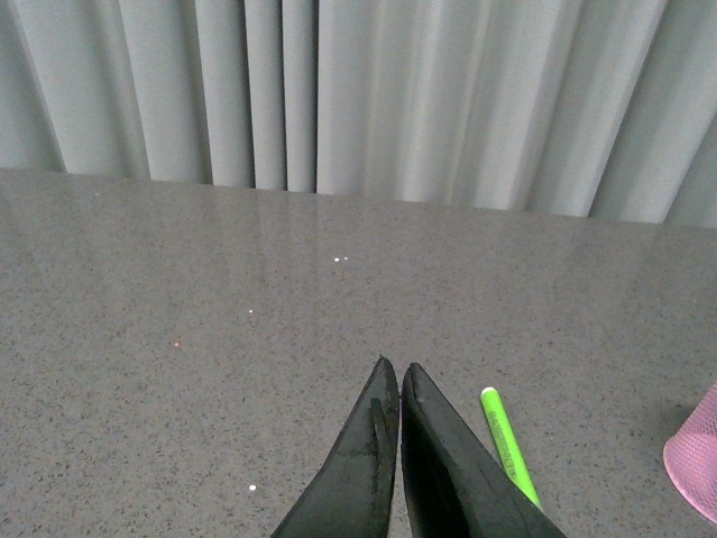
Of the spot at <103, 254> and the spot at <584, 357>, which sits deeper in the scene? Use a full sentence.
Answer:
Comparing how far the spot at <103, 254> and the spot at <584, 357> are from the camera, the farther is the spot at <103, 254>.
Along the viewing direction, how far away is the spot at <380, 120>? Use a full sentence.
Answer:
In camera coordinates, the spot at <380, 120> has a depth of 0.66 m.
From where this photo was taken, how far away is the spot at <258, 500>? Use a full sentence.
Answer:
The spot at <258, 500> appears at a camera distance of 0.29 m.
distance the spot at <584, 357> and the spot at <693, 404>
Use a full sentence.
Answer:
As the crow flies, the spot at <584, 357> to the spot at <693, 404> is 0.09 m.
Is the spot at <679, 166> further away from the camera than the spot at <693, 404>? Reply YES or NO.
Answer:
YES
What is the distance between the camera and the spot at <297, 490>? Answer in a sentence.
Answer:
The distance between the camera and the spot at <297, 490> comes out to 0.30 m.
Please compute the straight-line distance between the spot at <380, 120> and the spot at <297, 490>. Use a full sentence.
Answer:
The estimated distance from the spot at <297, 490> to the spot at <380, 120> is 0.52 m.
